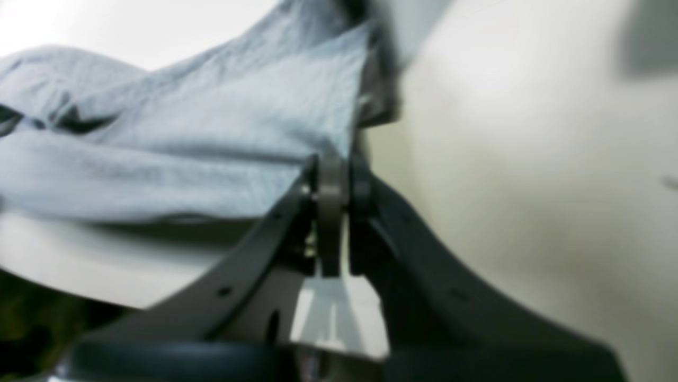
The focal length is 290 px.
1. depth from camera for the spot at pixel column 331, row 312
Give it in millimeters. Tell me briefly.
232 millimeters from the camera.
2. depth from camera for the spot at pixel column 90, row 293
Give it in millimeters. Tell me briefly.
307 millimeters from the camera.
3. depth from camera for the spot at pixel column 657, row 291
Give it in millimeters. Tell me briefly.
172 millimeters from the camera.
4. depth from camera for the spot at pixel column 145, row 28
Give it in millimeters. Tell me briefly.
284 millimeters from the camera.
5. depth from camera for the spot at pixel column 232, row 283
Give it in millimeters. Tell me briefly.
60 millimeters from the camera.
